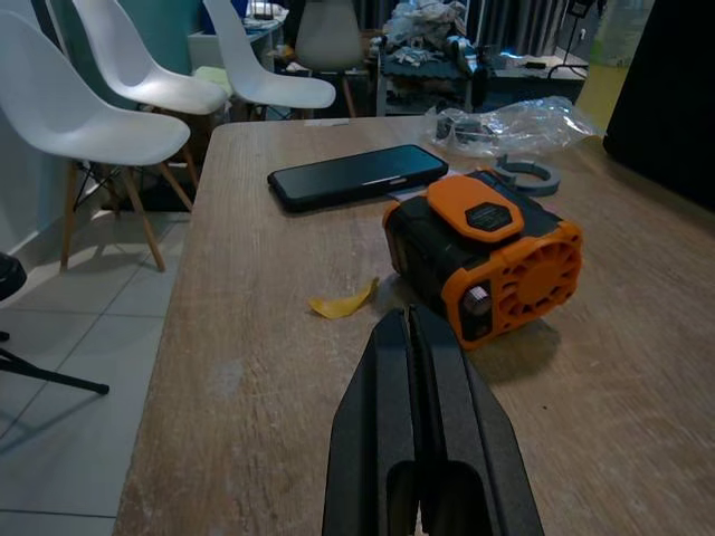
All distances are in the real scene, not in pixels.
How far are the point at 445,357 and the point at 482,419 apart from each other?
1.3 centimetres

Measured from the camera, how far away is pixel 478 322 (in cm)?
23.3

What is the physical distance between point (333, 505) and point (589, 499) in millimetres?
157

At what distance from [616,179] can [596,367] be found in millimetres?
285

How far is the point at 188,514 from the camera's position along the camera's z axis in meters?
0.175

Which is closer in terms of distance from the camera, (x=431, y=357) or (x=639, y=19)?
(x=431, y=357)

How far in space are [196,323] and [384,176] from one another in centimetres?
21.7

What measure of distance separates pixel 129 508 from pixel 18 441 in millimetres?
952

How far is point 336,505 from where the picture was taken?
0.203 ft

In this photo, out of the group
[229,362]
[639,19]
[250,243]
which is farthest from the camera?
[639,19]

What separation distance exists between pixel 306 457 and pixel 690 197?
1.343 ft

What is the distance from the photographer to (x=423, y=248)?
0.243m

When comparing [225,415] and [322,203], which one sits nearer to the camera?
[225,415]

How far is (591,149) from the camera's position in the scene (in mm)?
521

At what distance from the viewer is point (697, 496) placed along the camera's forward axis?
17.9 centimetres

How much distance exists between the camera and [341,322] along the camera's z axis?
0.878 ft

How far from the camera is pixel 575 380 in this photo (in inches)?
8.98

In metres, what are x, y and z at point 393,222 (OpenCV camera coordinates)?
(0.021, -0.024, 0.268)

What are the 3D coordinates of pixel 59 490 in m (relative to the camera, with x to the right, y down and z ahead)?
(-0.534, 0.407, 0.832)

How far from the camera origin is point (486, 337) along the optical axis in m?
0.244

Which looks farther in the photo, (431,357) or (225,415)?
(225,415)

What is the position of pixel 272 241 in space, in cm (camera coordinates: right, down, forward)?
(-6.3, -1.6, 34.3)

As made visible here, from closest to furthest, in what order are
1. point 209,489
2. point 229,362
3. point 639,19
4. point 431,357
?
point 431,357, point 209,489, point 229,362, point 639,19
